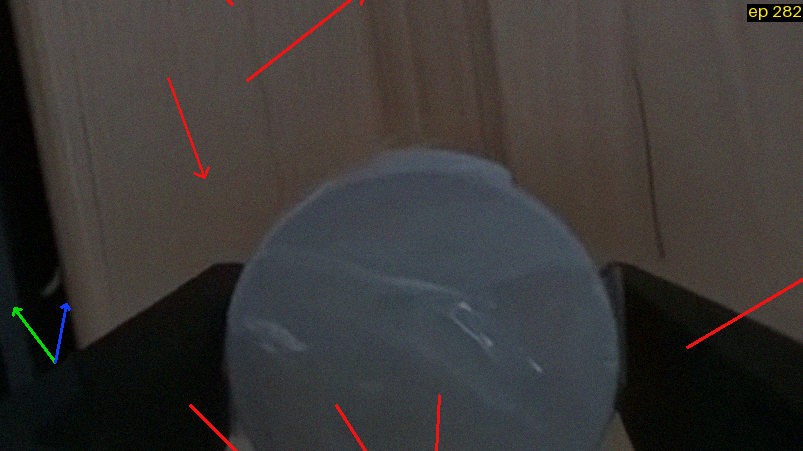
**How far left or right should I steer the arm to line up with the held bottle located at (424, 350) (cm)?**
left: 0.3

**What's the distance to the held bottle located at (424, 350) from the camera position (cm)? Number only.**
8.7

